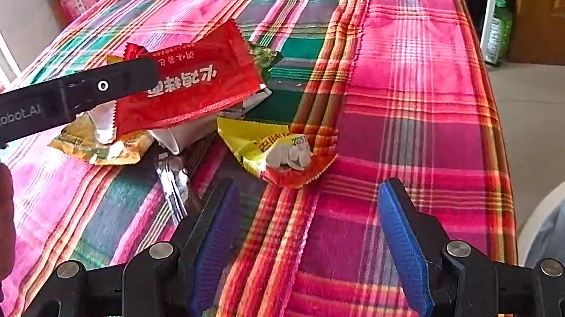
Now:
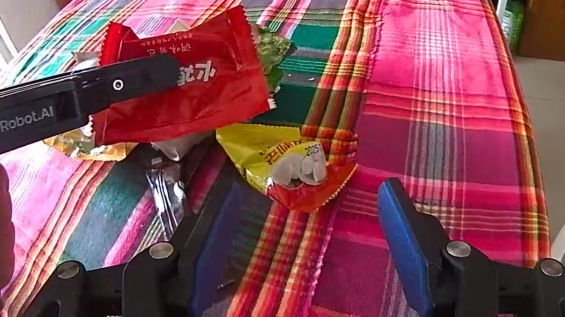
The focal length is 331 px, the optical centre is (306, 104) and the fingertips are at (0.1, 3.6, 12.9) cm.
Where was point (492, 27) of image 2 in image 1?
[466, 32]
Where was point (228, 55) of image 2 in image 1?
[227, 60]
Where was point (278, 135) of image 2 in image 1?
[270, 130]
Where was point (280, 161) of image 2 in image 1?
[271, 149]
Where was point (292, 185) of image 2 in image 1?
[281, 168]
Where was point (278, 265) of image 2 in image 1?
[270, 239]
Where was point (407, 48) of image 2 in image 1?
[384, 55]
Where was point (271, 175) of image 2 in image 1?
[263, 160]
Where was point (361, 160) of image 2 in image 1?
[340, 150]
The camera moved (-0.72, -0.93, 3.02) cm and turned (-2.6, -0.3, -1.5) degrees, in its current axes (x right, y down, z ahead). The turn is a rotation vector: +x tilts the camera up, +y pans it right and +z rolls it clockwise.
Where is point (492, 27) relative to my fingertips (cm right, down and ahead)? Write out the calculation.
Same point in image 1: (466, 32)
Lens distortion: too large to triangulate
Estimated depth ≈ 24.8 cm
Right of the camera ≈ 16.2 cm
Down from the camera ≈ -6.7 cm
From the fingertips = (right, down, depth) - fingertips = (16.2, -6.7, 24.8) - (0.1, 3.6, 12.9) = (16.1, -10.3, 11.9) cm
Would closing now pinch that exact spot? no
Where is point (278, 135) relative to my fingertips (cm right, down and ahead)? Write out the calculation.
Same point in image 1: (270, 130)
Lens distortion: small
Corrected for the turn = (270, 130) rotated by (2.6, 0.3, 1.5) degrees = (271, 114)
Parallax in y = 114 - 135 = -21 px
Pixels from centre = 114 - 104 = 10 px
Depth = (focal length * move down - pixels from centre * move ahead) / parallax = (331 * (-0.93) - 10 * 3.02) / (-21) = (-307.83 - 30.2) / (-21) = -338.03 / (-21) = 16.1 cm
Right of the camera = (x - centre x) * depth / focal length = (278 - 306) * 16.1 / 331 = -1.4 cm
Down from the camera = (y - centre y) * depth / focal length = (135 - 104) * 16.1 / 331 = 1.5 cm
From the fingertips = (right, down, depth) - fingertips = (-1.4, 1.5, 16.1) - (0.1, 3.6, 12.9) = (-1.5, -2.1, 3.2) cm
Would closing now pinch that exact spot? no
